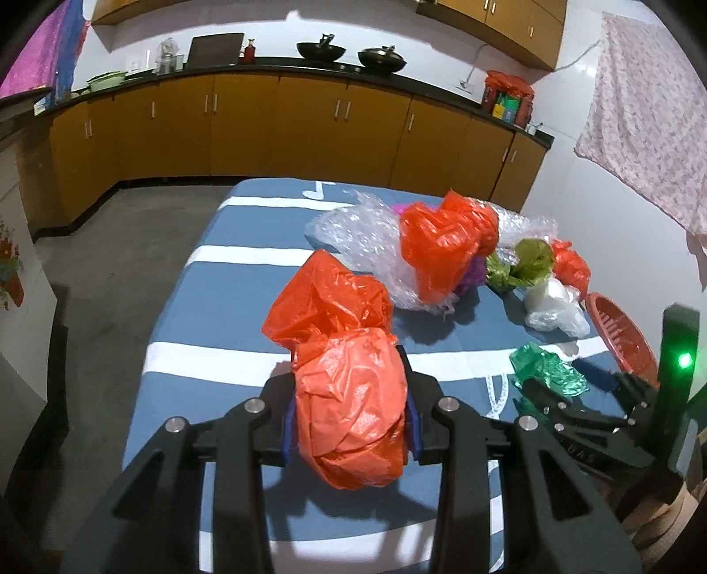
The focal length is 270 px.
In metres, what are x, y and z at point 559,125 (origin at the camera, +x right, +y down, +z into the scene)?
(1.524, -1.218, 1.287)

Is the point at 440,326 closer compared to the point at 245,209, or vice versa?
the point at 440,326

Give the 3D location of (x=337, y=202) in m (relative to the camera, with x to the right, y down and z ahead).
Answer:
(-0.024, -0.131, 0.395)

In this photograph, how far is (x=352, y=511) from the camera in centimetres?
11.7

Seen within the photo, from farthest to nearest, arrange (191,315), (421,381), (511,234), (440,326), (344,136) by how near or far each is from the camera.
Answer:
(344,136) > (511,234) > (440,326) > (191,315) > (421,381)

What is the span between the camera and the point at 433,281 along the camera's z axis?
19.4 cm

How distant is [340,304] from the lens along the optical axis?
4.52 inches

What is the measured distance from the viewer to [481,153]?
1.51 metres

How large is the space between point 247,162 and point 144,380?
156.3cm

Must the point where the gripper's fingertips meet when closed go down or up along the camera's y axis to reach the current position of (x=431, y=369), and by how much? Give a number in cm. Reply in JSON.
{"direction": "down", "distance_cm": 2.9}

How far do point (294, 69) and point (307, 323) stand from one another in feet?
5.03

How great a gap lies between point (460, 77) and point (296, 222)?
2.20m

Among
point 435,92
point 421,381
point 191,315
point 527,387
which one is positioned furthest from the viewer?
point 435,92

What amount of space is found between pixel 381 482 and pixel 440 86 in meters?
2.34

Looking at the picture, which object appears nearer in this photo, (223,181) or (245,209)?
(245,209)

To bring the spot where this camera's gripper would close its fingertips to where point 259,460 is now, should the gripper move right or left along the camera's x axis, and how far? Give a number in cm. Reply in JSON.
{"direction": "left", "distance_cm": 2.5}

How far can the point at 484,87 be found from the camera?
5.186 feet

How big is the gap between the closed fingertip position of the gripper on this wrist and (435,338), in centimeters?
12.5

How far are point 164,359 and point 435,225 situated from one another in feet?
0.73

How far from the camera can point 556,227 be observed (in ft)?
1.05

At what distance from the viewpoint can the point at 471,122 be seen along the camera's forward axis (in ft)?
4.44

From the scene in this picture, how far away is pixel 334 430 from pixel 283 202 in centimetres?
34.7

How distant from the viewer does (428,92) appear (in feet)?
4.03

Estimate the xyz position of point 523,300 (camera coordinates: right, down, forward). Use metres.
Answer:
(0.223, 0.014, 0.307)

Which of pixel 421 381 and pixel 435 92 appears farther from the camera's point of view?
pixel 435 92

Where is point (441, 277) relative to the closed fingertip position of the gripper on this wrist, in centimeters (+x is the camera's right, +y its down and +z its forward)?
(6.5, -4.3, 6.2)

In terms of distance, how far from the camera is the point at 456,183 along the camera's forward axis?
5.450 ft
